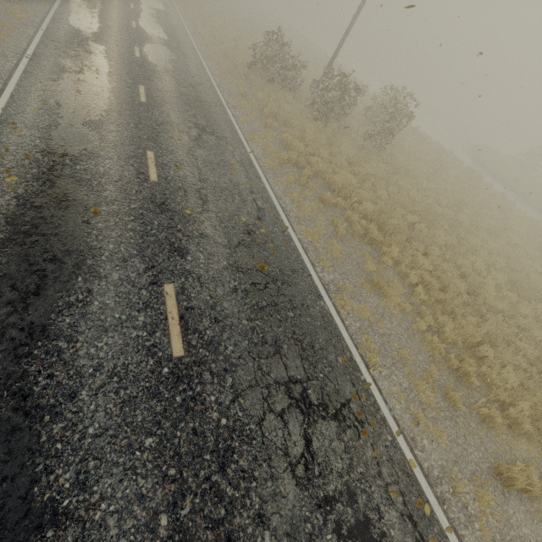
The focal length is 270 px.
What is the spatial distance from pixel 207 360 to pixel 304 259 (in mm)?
3891

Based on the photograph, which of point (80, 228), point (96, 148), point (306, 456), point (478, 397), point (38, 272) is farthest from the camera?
point (96, 148)

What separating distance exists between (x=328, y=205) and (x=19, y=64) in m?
11.5

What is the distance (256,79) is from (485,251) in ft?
50.6

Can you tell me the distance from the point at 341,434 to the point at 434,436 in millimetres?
2273

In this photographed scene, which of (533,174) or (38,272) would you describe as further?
(533,174)

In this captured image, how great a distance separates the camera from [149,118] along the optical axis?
368 inches

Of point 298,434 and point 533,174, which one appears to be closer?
point 298,434

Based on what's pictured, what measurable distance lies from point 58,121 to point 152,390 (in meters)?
8.18

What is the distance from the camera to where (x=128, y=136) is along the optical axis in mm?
8219

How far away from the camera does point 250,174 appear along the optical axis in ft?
30.7

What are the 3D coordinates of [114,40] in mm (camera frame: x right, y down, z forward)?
(-7626, -11263, 13227)

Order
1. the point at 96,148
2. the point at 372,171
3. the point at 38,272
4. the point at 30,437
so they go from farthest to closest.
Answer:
the point at 372,171, the point at 96,148, the point at 38,272, the point at 30,437

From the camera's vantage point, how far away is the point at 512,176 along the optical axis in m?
25.3

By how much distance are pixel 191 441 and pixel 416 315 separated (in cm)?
665

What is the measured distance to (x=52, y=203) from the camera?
18.8ft

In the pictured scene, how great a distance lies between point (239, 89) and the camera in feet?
51.2

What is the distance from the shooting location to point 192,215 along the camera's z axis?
6898 mm

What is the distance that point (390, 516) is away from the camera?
4105 mm

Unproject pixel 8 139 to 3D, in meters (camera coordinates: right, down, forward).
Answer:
(-6.42, -3.21, 6.61)

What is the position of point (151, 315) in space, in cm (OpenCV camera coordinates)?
(-213, 79, 482)

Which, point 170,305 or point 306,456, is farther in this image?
point 170,305

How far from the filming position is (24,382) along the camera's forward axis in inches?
144
